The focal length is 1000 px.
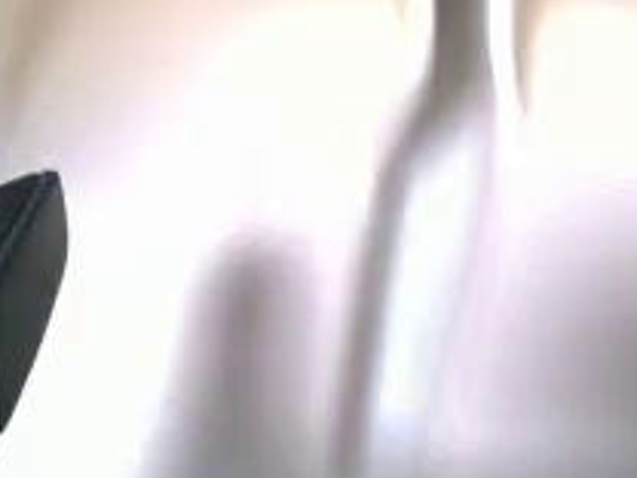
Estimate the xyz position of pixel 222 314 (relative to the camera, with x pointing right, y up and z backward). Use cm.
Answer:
(-1.6, -1.2, -16.1)

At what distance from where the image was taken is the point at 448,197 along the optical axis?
0.176 metres

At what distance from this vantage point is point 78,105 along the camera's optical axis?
18.5cm

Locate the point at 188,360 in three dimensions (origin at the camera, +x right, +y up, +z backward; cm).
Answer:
(-2.0, -1.9, -15.6)

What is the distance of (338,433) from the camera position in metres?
0.151

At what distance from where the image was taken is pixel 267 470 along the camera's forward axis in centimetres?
14.6

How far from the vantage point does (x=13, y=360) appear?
0.108 m

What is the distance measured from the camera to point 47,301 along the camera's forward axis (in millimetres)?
117

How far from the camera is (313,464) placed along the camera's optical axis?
0.484 ft

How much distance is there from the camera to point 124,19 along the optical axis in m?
0.194

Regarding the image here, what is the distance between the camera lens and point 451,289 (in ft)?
0.538
